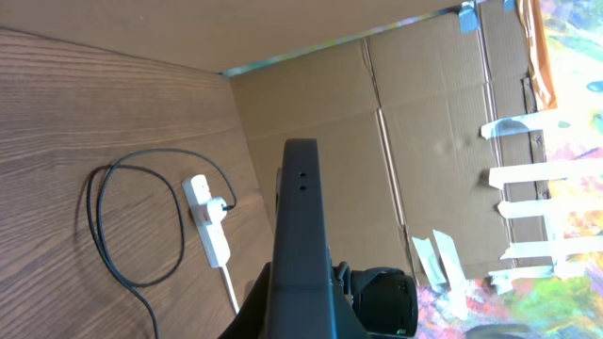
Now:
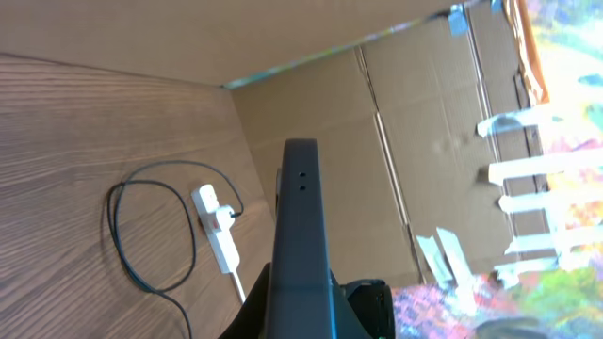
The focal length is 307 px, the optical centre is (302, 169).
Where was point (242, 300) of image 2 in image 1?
[231, 296]
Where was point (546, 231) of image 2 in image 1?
[544, 238]
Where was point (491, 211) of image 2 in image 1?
[489, 216]
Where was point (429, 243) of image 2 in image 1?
[424, 245]
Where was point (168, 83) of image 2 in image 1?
[163, 66]
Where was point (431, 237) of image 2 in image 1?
[427, 239]
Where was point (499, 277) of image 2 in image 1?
[493, 282]
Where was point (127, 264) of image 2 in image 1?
[108, 256]
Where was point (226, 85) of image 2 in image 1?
[225, 72]
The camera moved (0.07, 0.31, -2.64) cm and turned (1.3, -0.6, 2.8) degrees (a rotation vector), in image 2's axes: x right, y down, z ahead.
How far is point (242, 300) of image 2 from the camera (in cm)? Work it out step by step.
Match in image 1: (231, 296)
Lens distortion: small
Corrected for the turn = (231, 296) rotated by (-1.3, 0.6, -2.8) degrees = (240, 307)
Parallax in y = 307 - 300 = 7 px, too small to triangulate
Depth ≈ 73.9 cm
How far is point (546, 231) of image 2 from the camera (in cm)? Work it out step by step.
Match in image 1: (544, 238)
Lens distortion: small
Corrected for the turn = (544, 238) rotated by (-1.3, 0.6, -2.8) degrees = (554, 234)
Parallax in x = 554 - 546 = 8 px, too small to triangulate
Depth ≈ 92.4 cm
